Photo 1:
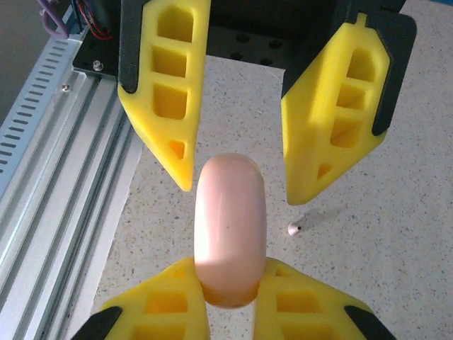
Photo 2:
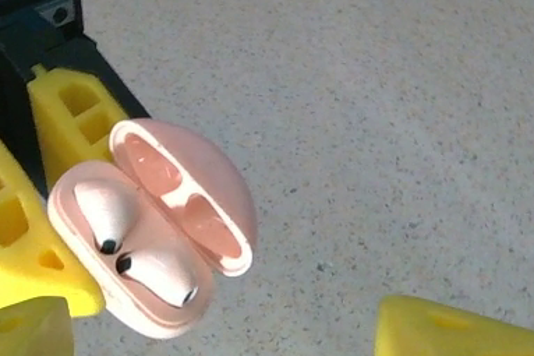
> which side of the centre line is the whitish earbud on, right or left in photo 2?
left
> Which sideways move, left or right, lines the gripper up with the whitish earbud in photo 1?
right
